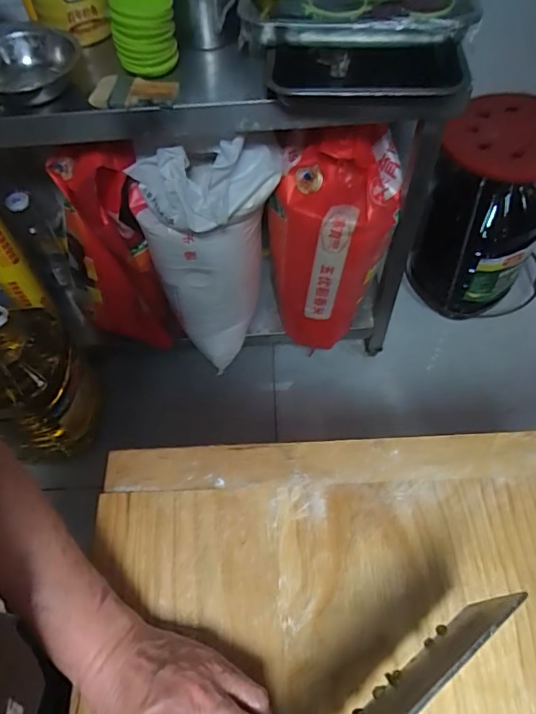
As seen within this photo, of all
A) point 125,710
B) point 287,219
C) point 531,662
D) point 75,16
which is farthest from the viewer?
point 287,219

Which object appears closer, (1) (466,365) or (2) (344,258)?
(2) (344,258)

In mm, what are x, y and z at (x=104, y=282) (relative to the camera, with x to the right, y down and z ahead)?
(-349, -160, 1097)

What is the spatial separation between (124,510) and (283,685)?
0.564ft

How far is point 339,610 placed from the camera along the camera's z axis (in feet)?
1.225

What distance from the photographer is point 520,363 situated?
157.3cm

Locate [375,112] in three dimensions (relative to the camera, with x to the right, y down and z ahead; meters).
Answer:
(0.163, -0.369, 0.777)

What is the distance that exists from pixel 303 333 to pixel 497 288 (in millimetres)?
566

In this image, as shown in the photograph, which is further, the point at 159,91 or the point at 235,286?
the point at 235,286

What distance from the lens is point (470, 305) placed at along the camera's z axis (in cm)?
147.3

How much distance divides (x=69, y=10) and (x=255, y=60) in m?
0.294

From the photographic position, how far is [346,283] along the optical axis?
1.126 m

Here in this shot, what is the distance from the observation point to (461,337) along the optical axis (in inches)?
63.30

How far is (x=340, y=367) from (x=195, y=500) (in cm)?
113.0

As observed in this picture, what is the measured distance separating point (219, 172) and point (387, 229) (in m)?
0.377

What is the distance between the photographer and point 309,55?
0.815 m

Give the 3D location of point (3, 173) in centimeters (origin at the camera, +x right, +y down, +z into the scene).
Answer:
(-69.1, -47.9, 133.9)

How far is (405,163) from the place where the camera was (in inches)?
39.97

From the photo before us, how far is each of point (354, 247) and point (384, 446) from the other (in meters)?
0.670

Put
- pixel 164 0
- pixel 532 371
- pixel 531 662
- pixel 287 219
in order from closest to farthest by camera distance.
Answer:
1. pixel 531 662
2. pixel 164 0
3. pixel 287 219
4. pixel 532 371

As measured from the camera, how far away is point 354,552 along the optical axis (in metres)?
0.395

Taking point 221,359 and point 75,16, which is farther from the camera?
point 221,359

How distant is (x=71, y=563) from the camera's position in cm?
32.9
